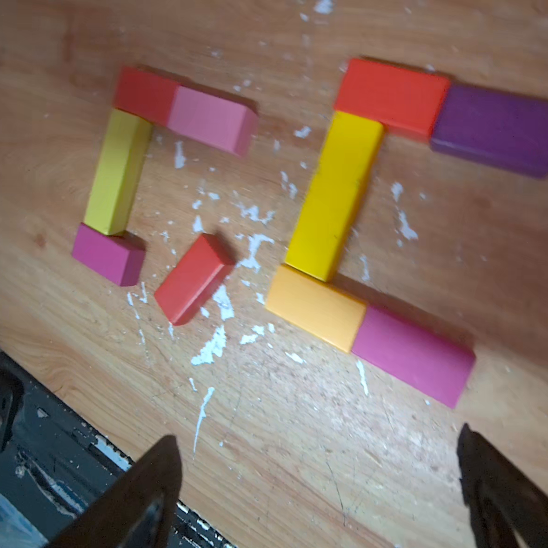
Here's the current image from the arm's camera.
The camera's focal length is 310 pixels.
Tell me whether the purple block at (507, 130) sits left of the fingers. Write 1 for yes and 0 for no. 0
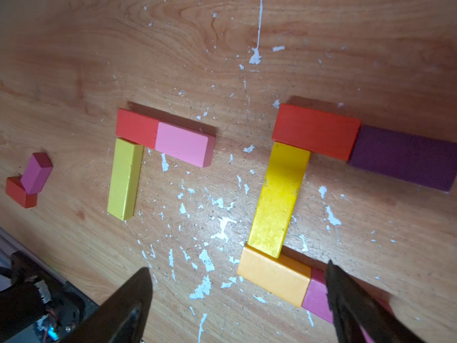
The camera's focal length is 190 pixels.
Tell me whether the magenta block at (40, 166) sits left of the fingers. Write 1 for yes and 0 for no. 1
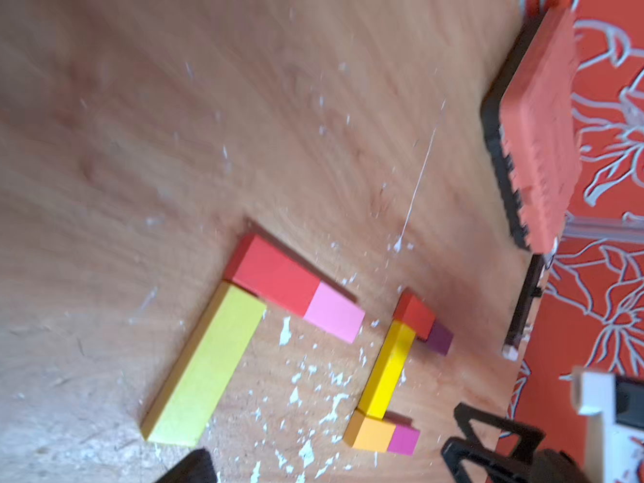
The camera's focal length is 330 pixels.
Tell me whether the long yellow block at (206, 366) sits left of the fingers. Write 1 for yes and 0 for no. 1
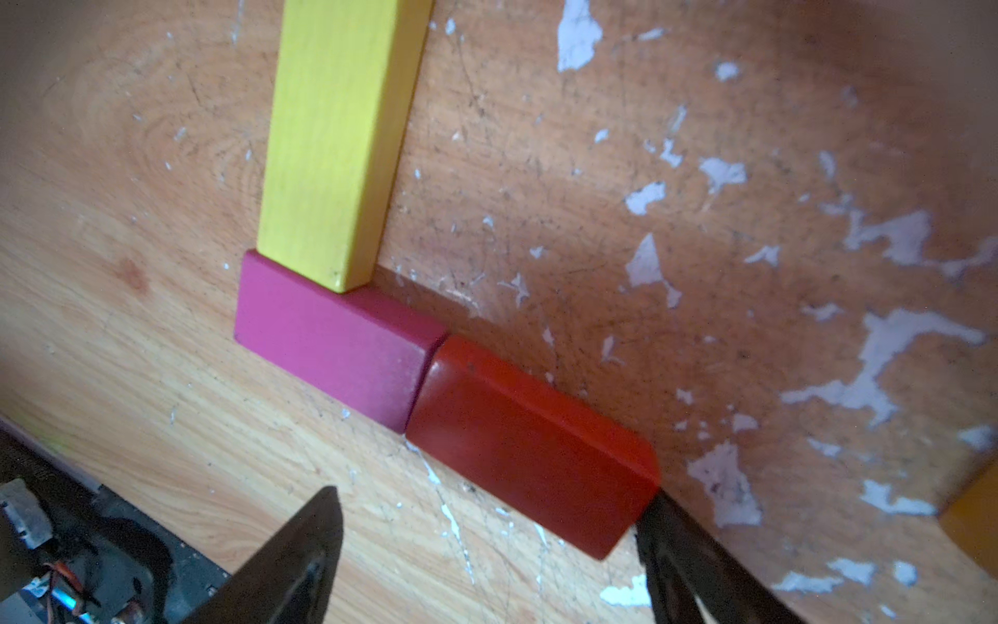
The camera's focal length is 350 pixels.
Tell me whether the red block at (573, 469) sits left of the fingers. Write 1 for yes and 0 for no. 0
